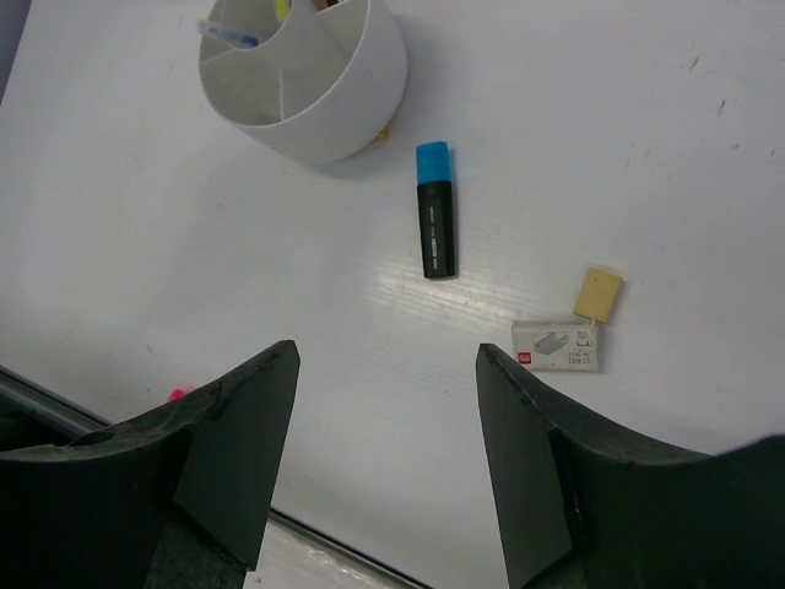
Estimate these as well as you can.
[request] If the gripper moves 0.07 metres in the direction it points, is it still short of the tan eraser, or not? (Y/N)
[reply] Y
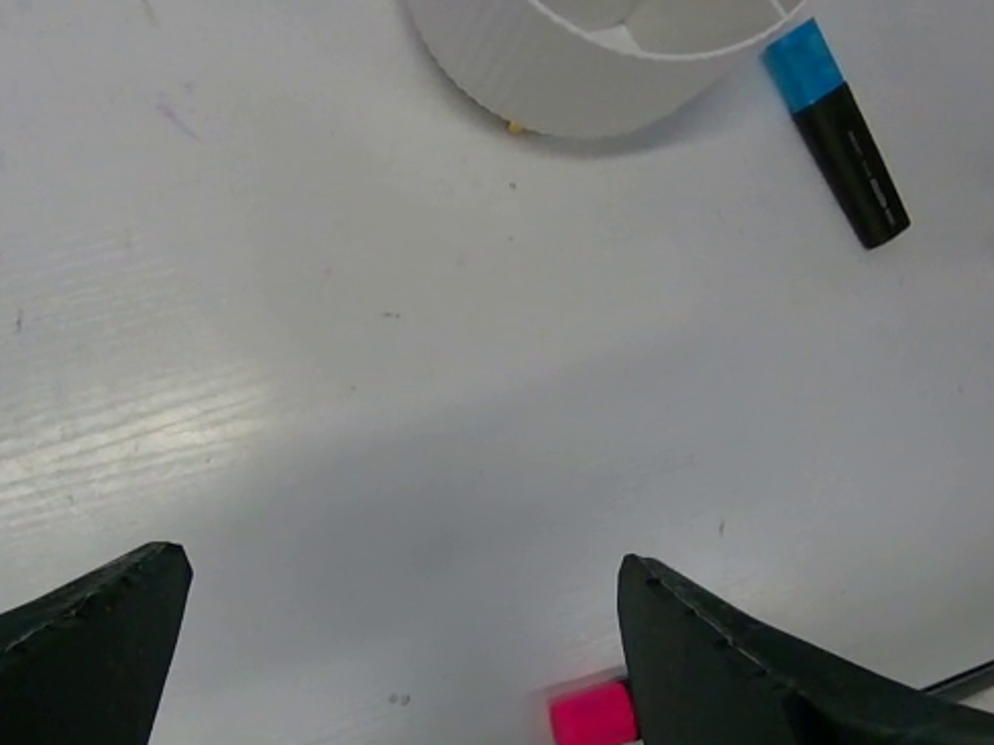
[request] If the gripper moves 0.18 metres in the direction it points, is it still short of the blue highlighter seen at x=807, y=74, or not? (Y/N)
[reply] Y
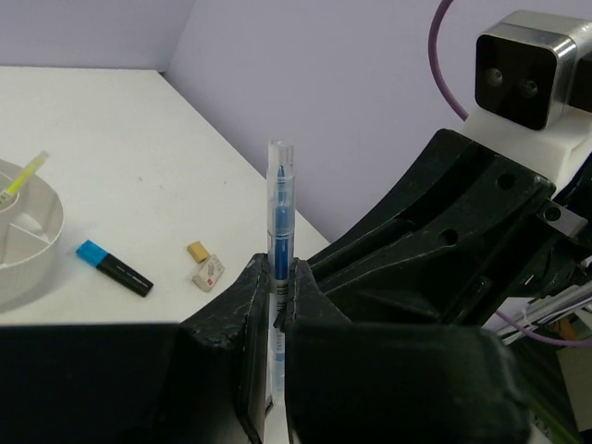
[request] If the gripper moves 0.1 metres in the direction it points, is it still short of the small tan eraser seen at x=210, y=270, or not? (Y/N)
[reply] Y
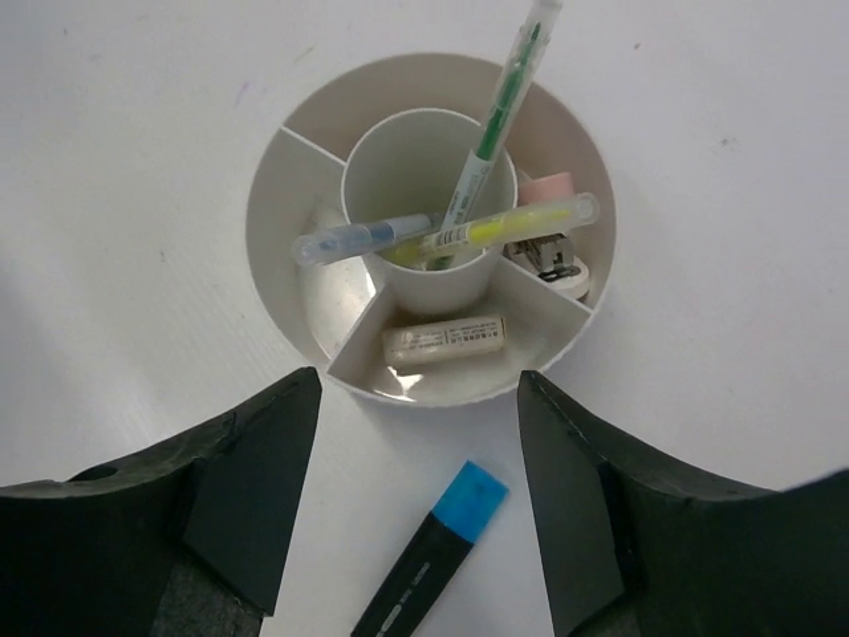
[request] If the gripper moves 0.2 metres in the direction it points, is it still short of the cup, or not? (Y/N)
[reply] N
